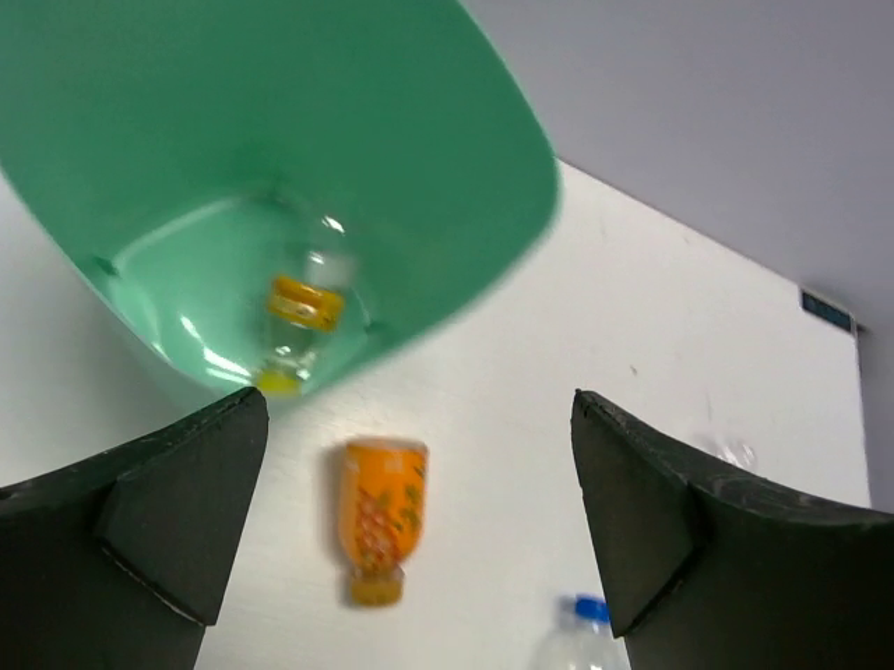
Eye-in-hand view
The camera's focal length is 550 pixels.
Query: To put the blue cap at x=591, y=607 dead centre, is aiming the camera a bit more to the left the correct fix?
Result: no
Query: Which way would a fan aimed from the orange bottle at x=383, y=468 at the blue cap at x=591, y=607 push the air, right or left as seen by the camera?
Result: right
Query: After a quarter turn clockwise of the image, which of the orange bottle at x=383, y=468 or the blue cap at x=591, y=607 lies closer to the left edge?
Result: the blue cap
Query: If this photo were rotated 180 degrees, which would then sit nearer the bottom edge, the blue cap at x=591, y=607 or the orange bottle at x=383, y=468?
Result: the orange bottle
